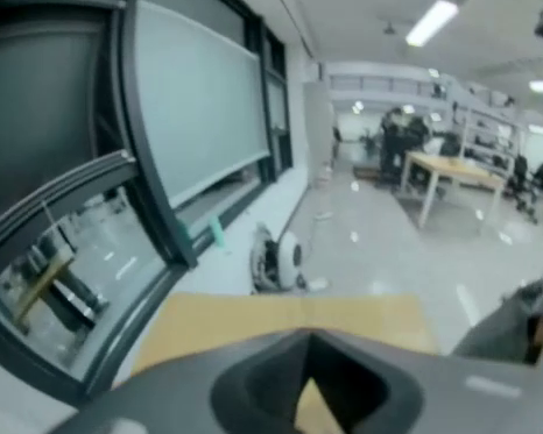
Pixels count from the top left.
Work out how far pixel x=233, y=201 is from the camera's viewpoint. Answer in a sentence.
The distance from the camera to pixel x=233, y=201 is 71.8in.
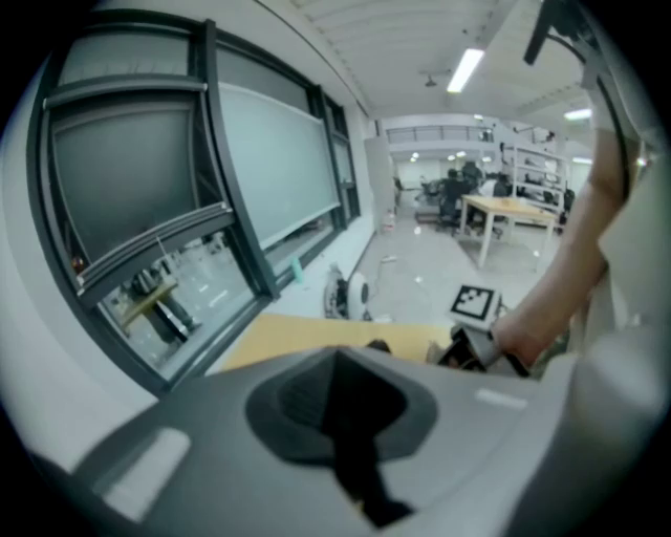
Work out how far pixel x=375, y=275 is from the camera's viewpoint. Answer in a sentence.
The distance from the camera to pixel x=375, y=275 is 69.2in.
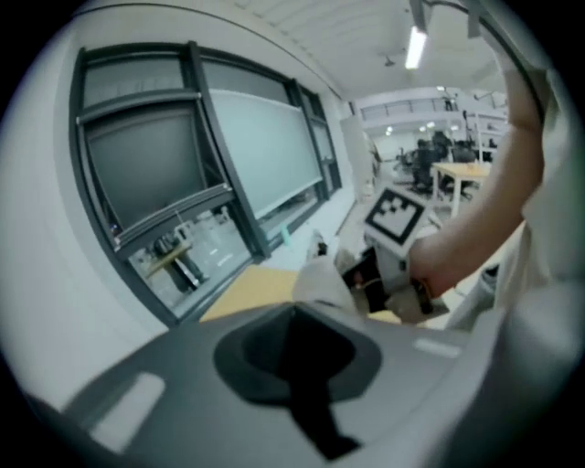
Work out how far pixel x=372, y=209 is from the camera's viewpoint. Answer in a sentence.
The distance from the camera to pixel x=372, y=209 is 5.9in.
